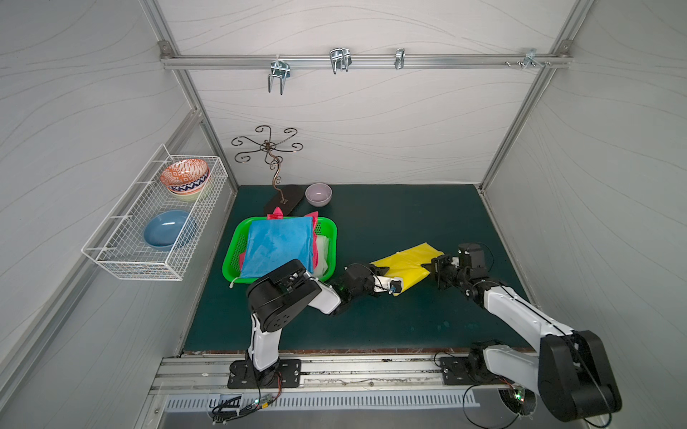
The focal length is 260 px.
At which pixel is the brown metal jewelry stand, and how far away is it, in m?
(274, 161), 0.985 m
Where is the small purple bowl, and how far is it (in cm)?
(318, 195), 116.1 cm
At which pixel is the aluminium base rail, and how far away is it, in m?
(374, 374), 0.762 m
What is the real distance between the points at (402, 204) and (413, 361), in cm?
62.8
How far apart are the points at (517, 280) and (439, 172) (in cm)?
54.3
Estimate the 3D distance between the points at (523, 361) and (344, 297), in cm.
43.4
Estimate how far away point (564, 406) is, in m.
0.412
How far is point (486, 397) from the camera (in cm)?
71.8
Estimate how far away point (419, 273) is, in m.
0.832
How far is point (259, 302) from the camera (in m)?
0.497
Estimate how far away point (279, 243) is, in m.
0.935
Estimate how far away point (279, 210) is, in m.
1.029
